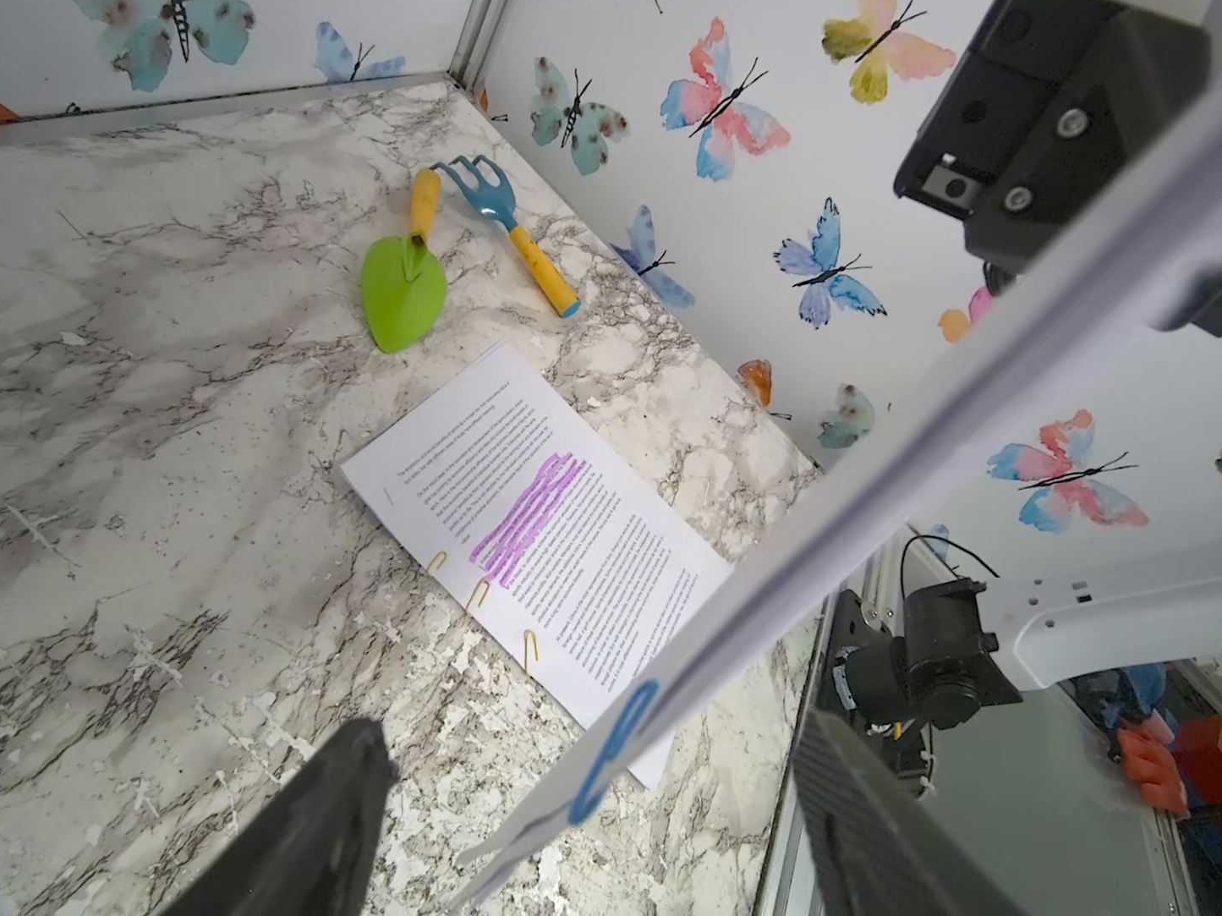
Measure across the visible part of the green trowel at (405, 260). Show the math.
Actual span ≈ 6.1 cm
Edge pixels: (363, 263), (436, 259)
Apparent span = √((436 - 363)² + (263 - 259)²) = 73 px
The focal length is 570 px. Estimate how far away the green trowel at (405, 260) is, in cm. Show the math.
Distance from the camera = focal length · actual span / apparent span = 570 · 6.1 / 73 = 47.6 cm
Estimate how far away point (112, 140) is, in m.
0.424
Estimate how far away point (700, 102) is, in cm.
66.9
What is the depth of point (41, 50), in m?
0.397
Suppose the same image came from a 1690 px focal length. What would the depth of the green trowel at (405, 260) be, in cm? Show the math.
Distance from the camera = focal length · actual span / apparent span = 1690 · 6.1 / 73 = 141.2 cm
